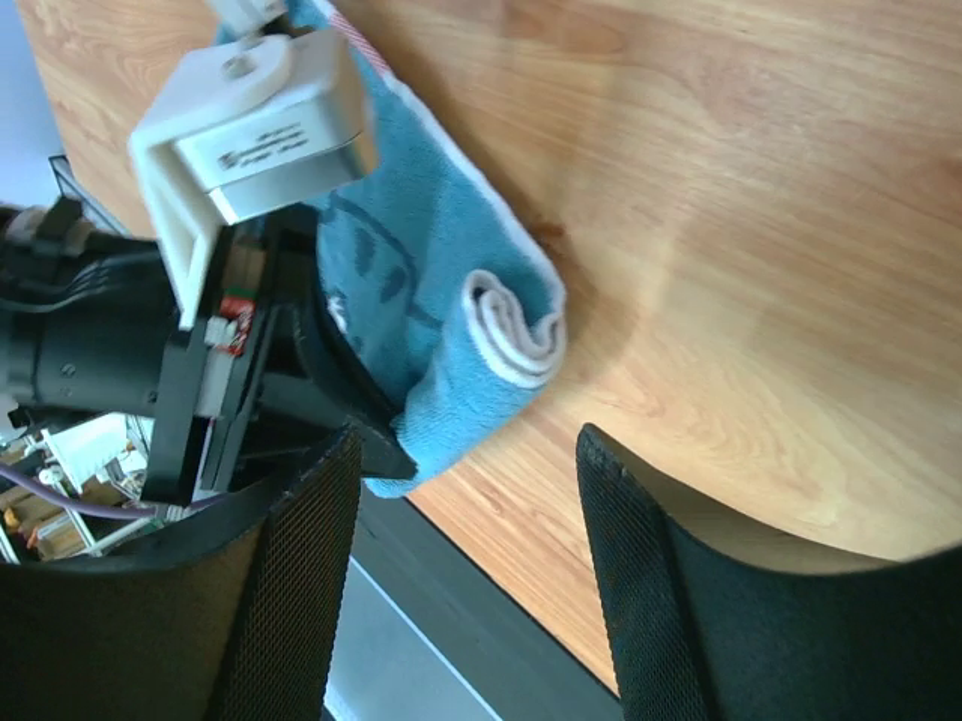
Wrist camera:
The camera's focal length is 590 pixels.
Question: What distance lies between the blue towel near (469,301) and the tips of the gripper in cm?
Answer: 5.3 cm

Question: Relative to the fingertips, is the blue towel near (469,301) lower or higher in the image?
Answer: higher

